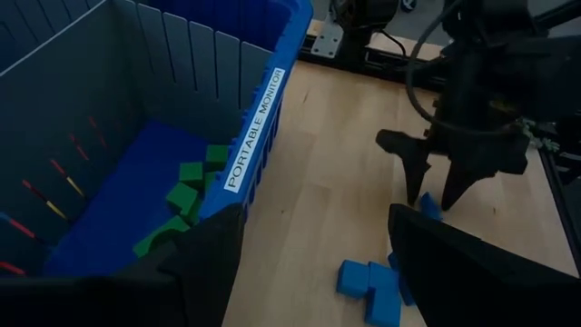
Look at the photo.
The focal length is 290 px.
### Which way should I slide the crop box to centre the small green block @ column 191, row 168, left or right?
left

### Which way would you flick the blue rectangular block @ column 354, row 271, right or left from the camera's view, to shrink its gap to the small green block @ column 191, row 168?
left

